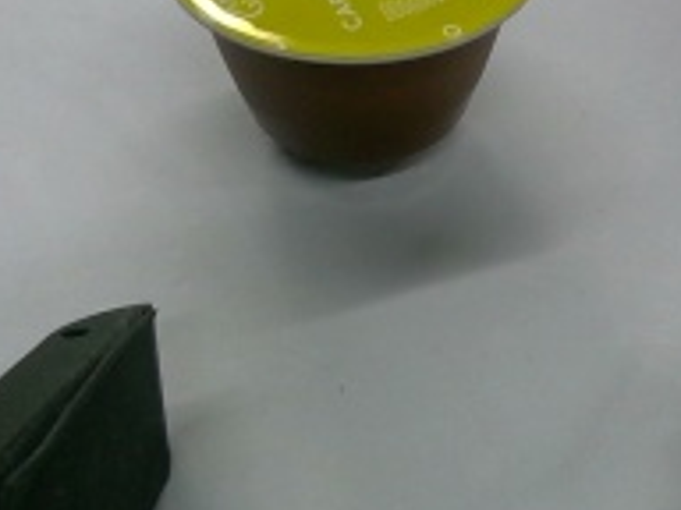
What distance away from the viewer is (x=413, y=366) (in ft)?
0.364

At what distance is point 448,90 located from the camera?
0.114 metres

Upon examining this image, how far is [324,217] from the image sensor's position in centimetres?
12.9

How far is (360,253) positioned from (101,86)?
6.3 centimetres

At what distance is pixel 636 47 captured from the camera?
15.1 cm

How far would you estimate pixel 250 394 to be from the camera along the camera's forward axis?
110mm

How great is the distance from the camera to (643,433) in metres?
0.103

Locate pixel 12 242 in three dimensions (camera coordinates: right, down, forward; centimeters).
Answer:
(-5.2, -0.2, 12.9)

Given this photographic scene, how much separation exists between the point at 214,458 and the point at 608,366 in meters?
0.057

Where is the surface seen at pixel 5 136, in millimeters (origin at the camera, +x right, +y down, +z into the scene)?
(-59, -21, 144)

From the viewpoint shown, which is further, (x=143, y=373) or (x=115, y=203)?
(x=115, y=203)

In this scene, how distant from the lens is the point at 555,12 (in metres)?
0.159

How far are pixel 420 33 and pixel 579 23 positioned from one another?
0.072m

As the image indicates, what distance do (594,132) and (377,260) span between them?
0.049 meters

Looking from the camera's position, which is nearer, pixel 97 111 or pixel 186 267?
pixel 186 267

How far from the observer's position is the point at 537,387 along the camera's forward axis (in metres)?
0.108

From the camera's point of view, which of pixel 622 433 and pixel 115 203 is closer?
pixel 622 433

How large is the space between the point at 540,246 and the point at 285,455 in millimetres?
53

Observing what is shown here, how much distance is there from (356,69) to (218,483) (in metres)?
0.058

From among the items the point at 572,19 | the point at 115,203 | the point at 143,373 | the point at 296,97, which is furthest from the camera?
the point at 572,19

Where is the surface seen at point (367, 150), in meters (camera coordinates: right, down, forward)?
(0.005, -0.017, 0.125)

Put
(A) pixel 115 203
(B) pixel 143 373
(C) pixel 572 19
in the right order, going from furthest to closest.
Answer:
(C) pixel 572 19 > (A) pixel 115 203 > (B) pixel 143 373

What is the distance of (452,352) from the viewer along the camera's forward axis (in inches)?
4.41
